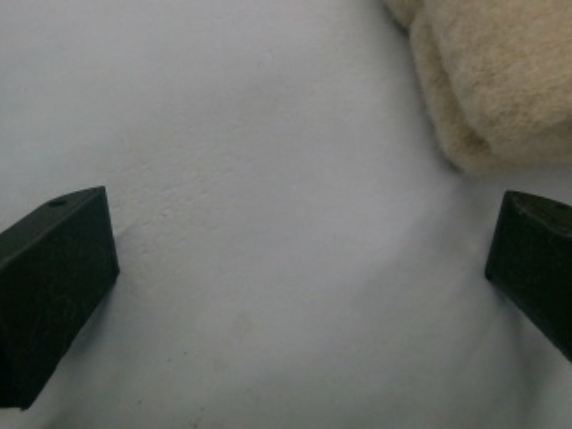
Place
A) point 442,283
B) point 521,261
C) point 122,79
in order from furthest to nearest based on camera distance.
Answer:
point 122,79 → point 442,283 → point 521,261

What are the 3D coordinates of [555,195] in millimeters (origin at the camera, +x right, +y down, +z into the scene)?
(76, -5, 111)

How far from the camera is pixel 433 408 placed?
0.086 meters

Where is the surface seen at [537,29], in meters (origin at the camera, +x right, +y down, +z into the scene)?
(0.055, -0.040, 0.085)

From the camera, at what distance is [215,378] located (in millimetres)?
86

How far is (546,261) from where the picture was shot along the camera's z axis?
0.234ft

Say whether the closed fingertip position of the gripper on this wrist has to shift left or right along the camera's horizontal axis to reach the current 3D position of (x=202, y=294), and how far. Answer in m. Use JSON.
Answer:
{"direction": "left", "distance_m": 0.028}

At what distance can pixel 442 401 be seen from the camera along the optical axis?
87 mm

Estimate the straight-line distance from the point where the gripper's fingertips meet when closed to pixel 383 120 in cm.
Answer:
4.2

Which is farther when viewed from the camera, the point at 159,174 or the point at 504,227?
the point at 159,174

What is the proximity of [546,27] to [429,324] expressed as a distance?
2.80 inches

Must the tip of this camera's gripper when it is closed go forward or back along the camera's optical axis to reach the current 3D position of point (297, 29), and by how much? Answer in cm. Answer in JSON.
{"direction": "forward", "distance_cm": 1.9}

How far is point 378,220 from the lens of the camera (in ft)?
0.342

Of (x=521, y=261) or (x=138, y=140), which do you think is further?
(x=138, y=140)

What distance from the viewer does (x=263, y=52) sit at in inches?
4.98

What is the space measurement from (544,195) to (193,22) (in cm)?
12.2

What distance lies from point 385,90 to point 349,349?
0.261 ft

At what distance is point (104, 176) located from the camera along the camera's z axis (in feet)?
0.344

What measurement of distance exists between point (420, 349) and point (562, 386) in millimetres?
32

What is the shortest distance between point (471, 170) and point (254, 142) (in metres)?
0.060

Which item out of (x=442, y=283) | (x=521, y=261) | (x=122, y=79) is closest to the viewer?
(x=521, y=261)

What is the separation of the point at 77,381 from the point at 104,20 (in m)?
0.113

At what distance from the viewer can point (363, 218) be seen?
10.4cm

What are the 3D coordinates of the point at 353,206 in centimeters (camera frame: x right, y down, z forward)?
(1.8, -0.2, 10.6)

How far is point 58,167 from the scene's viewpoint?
0.345ft

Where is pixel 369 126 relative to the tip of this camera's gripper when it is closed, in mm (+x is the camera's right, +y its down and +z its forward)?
(17, -33, 4)

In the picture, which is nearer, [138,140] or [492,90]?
[492,90]
